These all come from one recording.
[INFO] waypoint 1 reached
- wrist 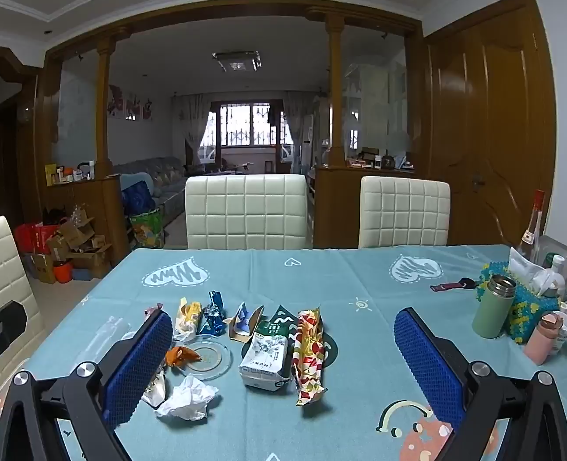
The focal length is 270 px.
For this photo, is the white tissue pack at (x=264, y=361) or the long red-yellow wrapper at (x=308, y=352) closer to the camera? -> the white tissue pack
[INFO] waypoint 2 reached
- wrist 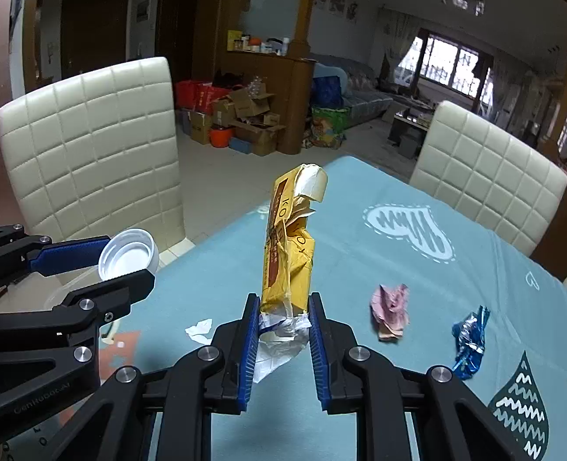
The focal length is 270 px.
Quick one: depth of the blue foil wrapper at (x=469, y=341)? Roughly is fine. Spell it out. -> twenty-two centimetres
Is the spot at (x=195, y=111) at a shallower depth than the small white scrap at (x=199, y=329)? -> no
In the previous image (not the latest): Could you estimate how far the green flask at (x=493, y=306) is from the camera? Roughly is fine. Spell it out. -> thirty-five centimetres
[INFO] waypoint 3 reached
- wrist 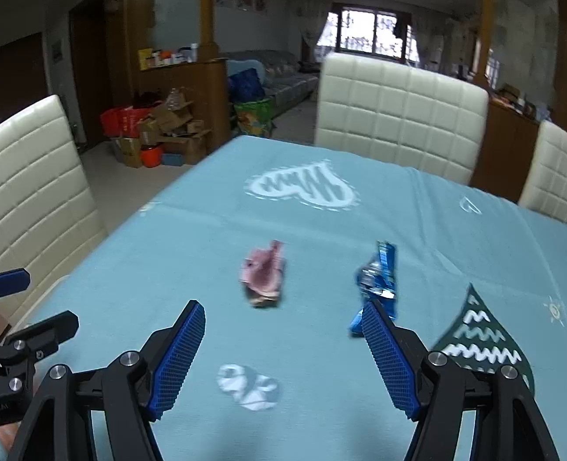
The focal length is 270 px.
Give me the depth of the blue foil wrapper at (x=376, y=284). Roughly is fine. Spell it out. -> twenty-three centimetres
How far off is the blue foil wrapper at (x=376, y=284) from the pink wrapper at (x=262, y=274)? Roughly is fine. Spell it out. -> ten centimetres
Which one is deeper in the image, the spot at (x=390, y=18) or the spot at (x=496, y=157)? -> the spot at (x=390, y=18)
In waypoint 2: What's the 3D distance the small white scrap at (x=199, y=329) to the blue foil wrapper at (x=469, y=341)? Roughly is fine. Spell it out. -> twenty-eight centimetres
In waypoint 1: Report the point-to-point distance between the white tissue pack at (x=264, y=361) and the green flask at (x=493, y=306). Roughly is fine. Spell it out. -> thirty-nine centimetres
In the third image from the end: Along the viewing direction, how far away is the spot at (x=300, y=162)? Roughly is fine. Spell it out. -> five hundred thirty-seven centimetres
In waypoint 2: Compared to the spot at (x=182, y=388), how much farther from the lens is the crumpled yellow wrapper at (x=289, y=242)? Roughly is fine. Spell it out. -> five centimetres
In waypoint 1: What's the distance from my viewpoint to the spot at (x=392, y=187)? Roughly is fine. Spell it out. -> eighty-nine centimetres
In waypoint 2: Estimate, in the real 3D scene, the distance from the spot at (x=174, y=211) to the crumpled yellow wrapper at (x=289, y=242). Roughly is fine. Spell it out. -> sixty-two centimetres
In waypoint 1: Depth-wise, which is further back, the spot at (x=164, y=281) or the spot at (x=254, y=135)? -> the spot at (x=254, y=135)
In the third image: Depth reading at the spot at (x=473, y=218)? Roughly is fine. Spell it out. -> thirty-five centimetres
